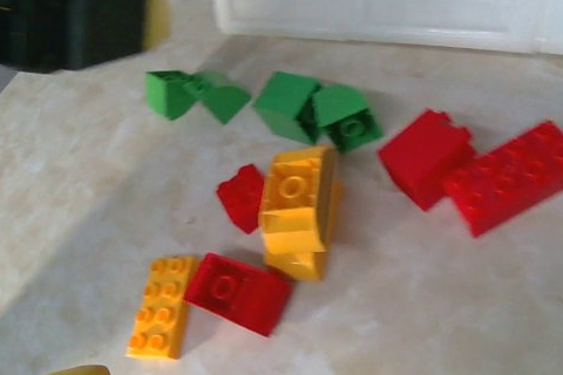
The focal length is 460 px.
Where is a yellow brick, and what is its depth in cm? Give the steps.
Position in the image: (156, 338)
Opposite edges: (151, 358), (172, 258)
Size in pixels = √((172 - 151)² + (358 - 258)²) = 102 px
Real size ≈ 6.2 cm
Depth = focal length · real size / size in pixels = 460 · 6.2 / 102 = 28.0 cm
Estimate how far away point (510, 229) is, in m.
0.236
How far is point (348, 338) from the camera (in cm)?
24.2
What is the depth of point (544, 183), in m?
0.220
